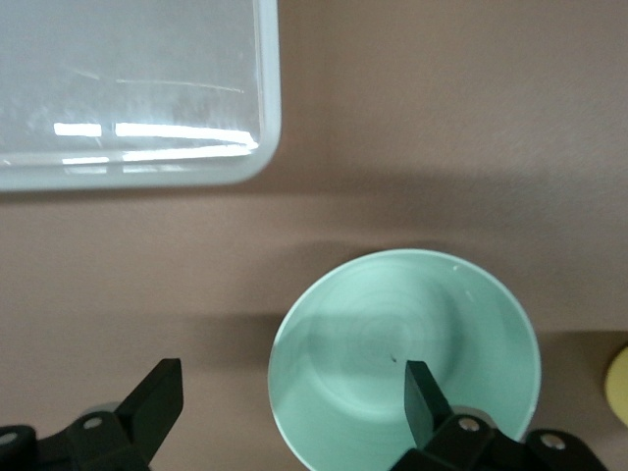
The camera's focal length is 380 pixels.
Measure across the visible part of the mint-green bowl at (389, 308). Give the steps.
Physical size ≈ 12.4 cm
Opposite edges: (269, 388), (531, 326)
Apparent size = √((531 − 269)² + (388 − 326)²) = 269 px
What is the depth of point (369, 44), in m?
0.183
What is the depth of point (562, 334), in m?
0.210
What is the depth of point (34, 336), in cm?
20.4
